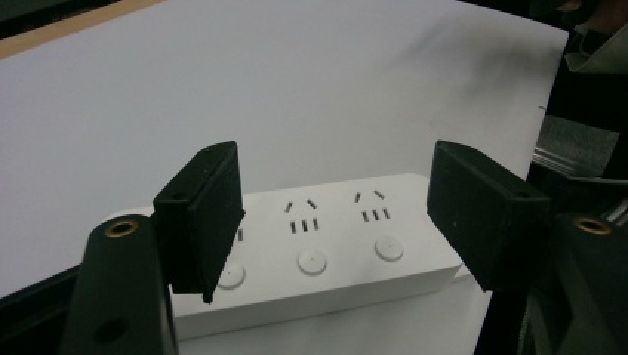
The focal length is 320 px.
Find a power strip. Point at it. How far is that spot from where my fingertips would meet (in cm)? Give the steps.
Where the fingertips would meet: pixel (342, 183), depth ≈ 11.2 cm
Power strip: pixel (341, 247), depth ≈ 17.5 cm
Forward = object depth - fingertip depth = 17.5 - 11.2 = 6.3 cm
Right of the fingertips ≈ 0.5 cm
Down from the fingertips ≈ 3.6 cm
Distance = √(forward² + right² + down²) = √(6.3² + 0.5² + 3.6²) = 7.3 cm
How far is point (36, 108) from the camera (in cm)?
30.1
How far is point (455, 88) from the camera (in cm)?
33.8
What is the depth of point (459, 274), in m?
0.192
